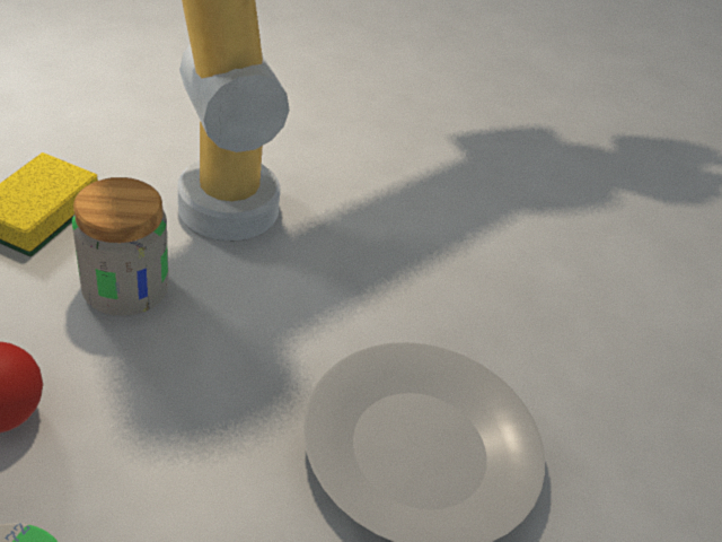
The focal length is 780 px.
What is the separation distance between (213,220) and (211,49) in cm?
16.6

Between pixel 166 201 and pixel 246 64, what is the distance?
0.194m

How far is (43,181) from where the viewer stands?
719mm

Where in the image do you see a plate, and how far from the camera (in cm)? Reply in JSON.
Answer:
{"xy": [423, 445], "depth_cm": 60.2}

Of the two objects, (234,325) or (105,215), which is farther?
(234,325)

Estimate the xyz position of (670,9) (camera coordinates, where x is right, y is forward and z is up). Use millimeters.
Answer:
(508, 1304, 429)

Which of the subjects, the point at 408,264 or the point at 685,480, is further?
the point at 408,264

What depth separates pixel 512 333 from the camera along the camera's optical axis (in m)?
0.710

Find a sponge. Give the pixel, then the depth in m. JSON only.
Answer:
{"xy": [31, 204], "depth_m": 0.693}

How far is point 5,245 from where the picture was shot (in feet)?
2.270

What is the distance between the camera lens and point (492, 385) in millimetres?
638

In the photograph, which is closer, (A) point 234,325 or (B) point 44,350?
(B) point 44,350

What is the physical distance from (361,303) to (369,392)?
0.351 ft

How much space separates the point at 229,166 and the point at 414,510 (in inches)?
13.45

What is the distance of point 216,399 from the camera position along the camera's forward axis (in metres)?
0.608

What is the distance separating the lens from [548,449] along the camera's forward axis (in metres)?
0.622

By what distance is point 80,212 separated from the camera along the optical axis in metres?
0.595

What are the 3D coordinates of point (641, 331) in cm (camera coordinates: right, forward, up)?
(26.0, 73.7, -5.6)

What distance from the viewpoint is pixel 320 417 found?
0.591m
